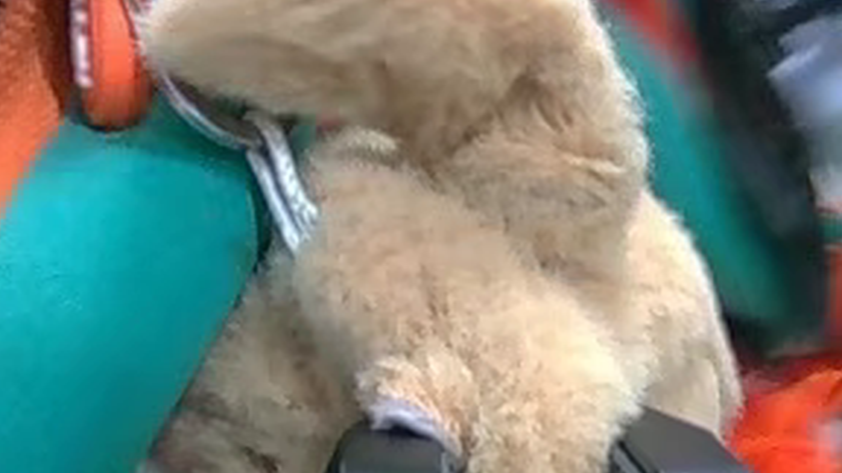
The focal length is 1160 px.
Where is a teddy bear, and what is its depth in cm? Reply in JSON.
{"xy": [495, 293], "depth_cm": 9.1}
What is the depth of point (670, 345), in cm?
10.1
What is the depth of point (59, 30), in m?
0.092
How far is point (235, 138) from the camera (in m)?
0.090
